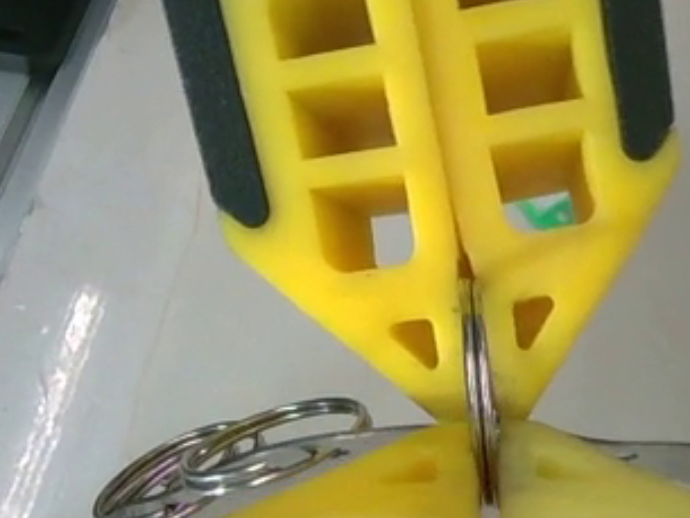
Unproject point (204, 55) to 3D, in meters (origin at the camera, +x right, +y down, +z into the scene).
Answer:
(-0.015, -0.021, 0.095)

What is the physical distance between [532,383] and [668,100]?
0.035 metres

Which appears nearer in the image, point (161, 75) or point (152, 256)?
point (152, 256)

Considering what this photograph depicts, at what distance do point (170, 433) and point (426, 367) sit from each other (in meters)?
0.195

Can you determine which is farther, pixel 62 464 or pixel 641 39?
pixel 62 464

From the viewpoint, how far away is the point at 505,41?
9.0 cm

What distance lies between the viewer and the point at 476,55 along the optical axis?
0.091m

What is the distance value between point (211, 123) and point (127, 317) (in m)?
0.212

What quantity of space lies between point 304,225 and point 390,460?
2.7 cm

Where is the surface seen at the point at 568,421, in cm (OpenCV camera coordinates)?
(7.1, 5.2, 28.3)

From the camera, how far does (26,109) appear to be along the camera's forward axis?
0.337 metres

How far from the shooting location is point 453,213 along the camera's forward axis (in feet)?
0.312

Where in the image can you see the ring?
[476, 387]

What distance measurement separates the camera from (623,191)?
9.2cm

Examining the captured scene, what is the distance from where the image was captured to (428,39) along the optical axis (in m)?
0.090

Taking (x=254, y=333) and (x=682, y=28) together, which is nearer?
(x=254, y=333)

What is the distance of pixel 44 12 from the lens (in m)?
0.345

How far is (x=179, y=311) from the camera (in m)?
0.300
